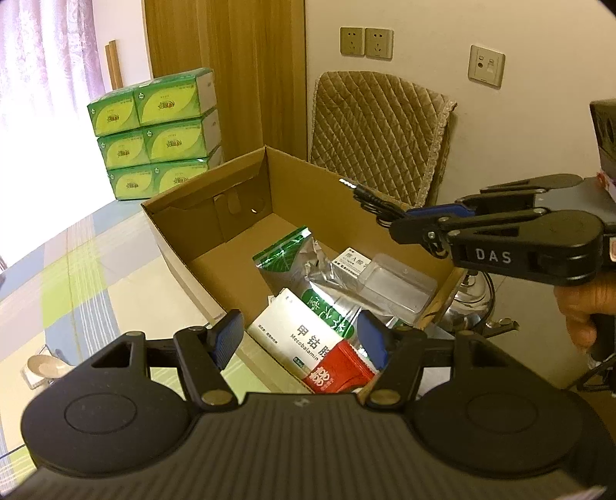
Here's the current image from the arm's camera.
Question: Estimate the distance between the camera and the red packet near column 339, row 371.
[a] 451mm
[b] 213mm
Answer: b

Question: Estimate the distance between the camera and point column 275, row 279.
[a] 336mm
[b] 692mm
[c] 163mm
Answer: a

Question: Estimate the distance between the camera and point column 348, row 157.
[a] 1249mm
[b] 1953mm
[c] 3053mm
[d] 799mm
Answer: d

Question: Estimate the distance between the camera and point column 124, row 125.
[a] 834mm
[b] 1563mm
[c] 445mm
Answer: c

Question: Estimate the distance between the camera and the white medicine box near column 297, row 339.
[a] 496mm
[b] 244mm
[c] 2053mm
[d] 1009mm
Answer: b

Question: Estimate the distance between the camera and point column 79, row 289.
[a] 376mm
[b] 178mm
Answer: a

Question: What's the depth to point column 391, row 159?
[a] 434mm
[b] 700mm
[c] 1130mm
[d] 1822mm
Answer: b

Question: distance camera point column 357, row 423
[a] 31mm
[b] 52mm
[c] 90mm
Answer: b

